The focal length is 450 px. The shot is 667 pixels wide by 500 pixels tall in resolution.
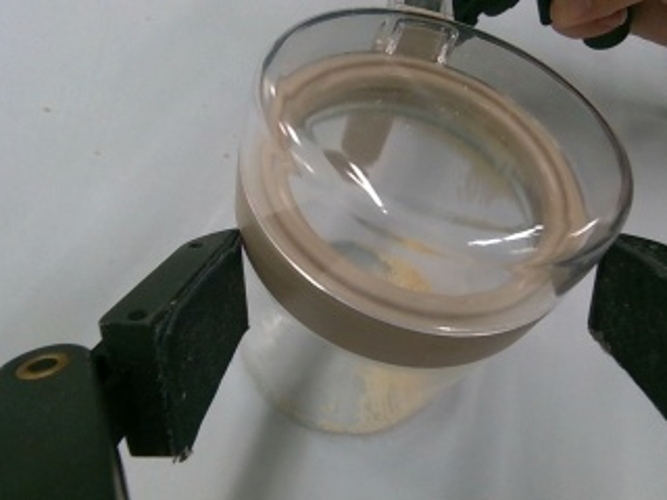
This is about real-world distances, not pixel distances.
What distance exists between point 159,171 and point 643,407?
0.746ft

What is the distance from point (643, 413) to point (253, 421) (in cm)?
15.7

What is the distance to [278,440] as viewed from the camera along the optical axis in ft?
0.49

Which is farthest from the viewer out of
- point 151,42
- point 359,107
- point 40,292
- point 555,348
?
point 151,42

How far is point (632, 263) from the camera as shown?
0.261ft

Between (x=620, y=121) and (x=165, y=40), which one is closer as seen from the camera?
(x=165, y=40)

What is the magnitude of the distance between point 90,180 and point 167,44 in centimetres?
9.6

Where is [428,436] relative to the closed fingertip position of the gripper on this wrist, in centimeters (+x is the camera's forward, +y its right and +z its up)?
(4.8, 1.4, -6.4)

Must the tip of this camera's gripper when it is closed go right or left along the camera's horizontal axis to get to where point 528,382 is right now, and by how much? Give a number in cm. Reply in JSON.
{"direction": "right", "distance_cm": 5.9}

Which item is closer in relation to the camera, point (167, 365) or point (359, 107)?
point (167, 365)

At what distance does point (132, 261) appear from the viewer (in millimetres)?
177

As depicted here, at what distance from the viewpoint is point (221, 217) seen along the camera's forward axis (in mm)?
193

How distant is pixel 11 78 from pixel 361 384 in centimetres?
20.4

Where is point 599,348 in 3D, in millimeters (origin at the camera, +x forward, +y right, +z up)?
(189, 117, -44)

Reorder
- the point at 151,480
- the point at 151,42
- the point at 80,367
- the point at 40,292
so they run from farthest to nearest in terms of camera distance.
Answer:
the point at 151,42 > the point at 40,292 > the point at 151,480 > the point at 80,367

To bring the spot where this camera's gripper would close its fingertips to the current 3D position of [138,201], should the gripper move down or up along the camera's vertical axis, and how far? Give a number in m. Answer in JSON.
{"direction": "up", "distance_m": 0.022}

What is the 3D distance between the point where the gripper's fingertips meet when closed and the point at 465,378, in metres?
0.09

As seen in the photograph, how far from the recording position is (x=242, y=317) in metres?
0.10

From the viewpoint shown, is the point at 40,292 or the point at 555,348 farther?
the point at 555,348

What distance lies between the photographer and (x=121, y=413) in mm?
68

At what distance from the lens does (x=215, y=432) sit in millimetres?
149

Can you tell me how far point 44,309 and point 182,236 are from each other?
0.05 metres

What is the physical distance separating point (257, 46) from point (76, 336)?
0.587ft

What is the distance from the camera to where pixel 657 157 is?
27.1 centimetres

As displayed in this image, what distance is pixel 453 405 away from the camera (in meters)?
0.17

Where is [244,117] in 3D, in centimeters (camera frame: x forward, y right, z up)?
(22.6, -4.3, 6.5)

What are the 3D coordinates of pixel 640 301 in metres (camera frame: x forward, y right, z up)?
(0.078, 0.056, -0.009)
